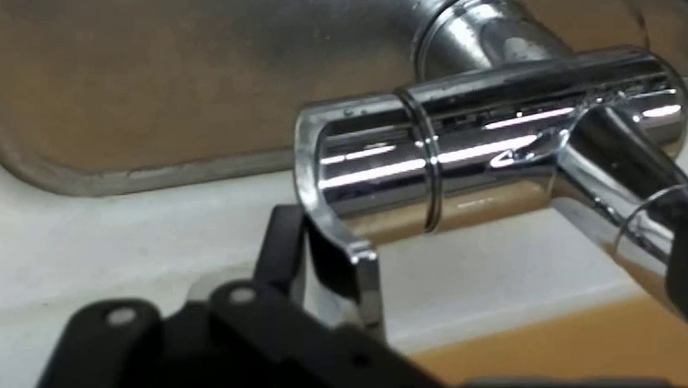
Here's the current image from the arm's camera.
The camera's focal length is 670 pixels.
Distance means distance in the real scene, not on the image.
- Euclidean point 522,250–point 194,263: 15.3 cm
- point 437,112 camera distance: 20.5 cm
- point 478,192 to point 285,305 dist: 10.7 cm
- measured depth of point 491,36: 24.6 cm
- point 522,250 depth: 32.4 cm
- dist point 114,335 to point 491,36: 18.6 cm
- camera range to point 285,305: 11.4 cm
